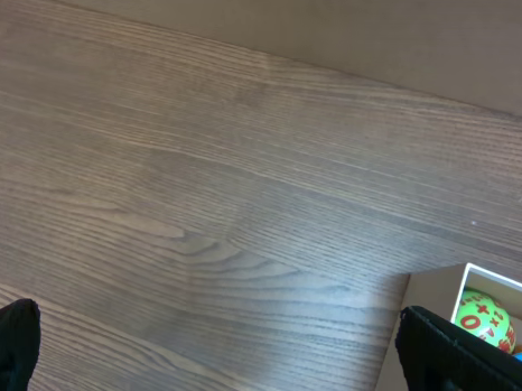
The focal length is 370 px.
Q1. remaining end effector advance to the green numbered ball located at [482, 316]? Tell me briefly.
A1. 160mm in the pointing direction.

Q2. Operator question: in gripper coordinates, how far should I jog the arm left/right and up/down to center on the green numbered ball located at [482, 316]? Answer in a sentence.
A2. Shift 222mm to the right and 161mm down.

